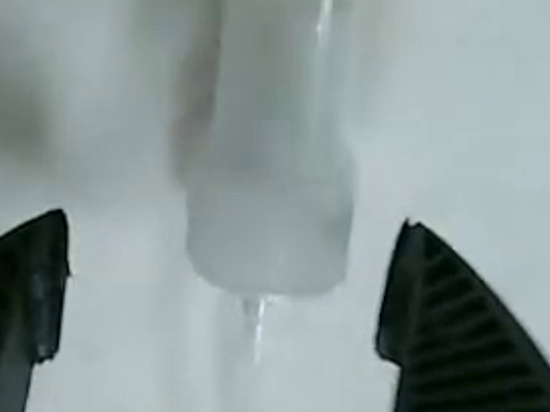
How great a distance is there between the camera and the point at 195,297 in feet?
0.536

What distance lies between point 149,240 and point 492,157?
6.1 centimetres

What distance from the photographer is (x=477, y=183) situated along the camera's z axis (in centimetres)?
16.7

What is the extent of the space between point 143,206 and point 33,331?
36mm

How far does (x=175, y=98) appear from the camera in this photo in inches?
5.76

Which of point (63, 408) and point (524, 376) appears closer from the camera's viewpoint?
point (524, 376)

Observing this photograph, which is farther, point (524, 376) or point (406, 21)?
point (406, 21)

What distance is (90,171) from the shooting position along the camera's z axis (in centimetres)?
14.8

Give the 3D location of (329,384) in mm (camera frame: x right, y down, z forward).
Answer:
(10, 34, 178)

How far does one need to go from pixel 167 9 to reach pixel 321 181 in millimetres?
37

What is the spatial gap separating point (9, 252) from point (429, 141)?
7.5 centimetres

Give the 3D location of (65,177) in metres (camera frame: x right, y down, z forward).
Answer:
(-0.034, -0.005, 0.147)

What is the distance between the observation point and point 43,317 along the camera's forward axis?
0.408ft

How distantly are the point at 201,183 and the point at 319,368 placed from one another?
1.84 inches

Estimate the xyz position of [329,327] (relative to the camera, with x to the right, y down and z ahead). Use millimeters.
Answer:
(10, 22, 173)

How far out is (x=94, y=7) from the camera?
5.38 inches

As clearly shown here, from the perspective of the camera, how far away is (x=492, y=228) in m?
0.172

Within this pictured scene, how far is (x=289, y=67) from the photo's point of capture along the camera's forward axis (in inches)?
5.68

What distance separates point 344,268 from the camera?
158 mm
